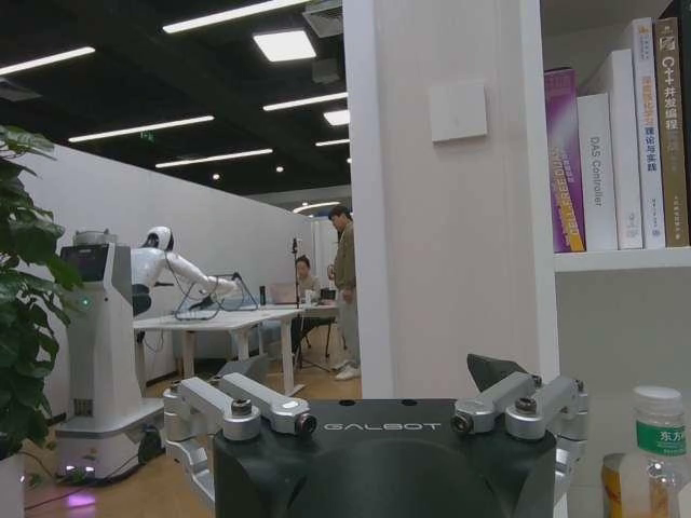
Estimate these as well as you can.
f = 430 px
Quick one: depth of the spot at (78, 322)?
223.6 cm
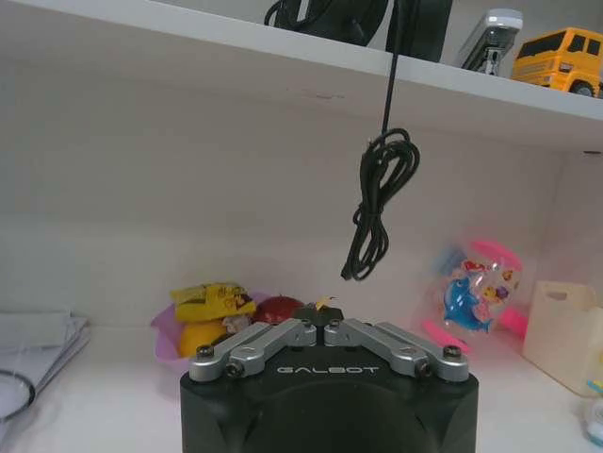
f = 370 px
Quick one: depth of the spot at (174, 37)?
25.6 cm
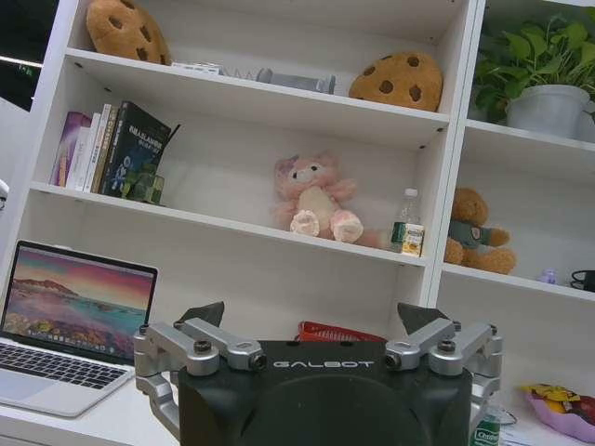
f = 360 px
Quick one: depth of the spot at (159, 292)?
107.7 cm
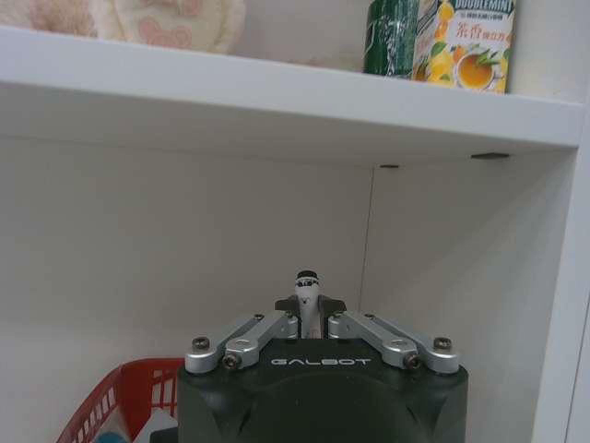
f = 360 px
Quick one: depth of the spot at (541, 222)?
17.2 cm
